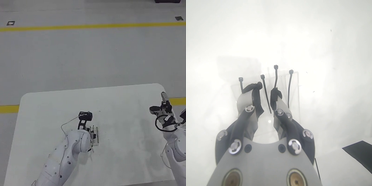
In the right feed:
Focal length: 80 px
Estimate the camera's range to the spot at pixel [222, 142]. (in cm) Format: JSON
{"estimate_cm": 5.7}
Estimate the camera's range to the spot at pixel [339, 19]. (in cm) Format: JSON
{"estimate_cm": 14.9}
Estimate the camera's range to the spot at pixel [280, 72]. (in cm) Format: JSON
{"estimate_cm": 14.8}
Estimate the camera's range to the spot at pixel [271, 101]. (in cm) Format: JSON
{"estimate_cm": 12.2}
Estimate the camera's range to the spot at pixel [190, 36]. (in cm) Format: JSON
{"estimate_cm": 9.1}
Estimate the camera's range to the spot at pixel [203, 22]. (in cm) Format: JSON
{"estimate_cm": 9.1}
